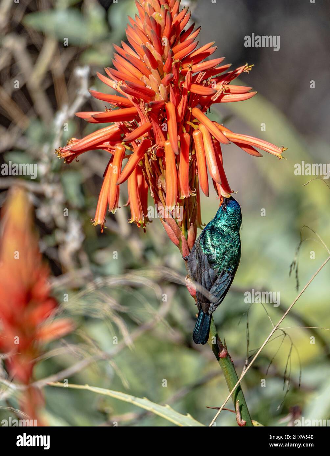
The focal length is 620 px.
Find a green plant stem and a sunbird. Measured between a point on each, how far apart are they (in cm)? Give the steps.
Green plant stem: at (229, 373), depth ≈ 34.5 cm
Sunbird: at (215, 263), depth ≈ 37.3 cm
Difference in the image plane ≈ 6.0 cm
Depth difference = 37.3 - 34.5 = 2.8 cm
Distance = sqrt(difference in the image plane^2 + depth difference^2) = sqrt(6.0^2 + 2.8^2) = 6.6 cm
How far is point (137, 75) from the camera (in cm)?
34.2
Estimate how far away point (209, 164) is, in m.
0.330
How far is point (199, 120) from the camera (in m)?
0.338
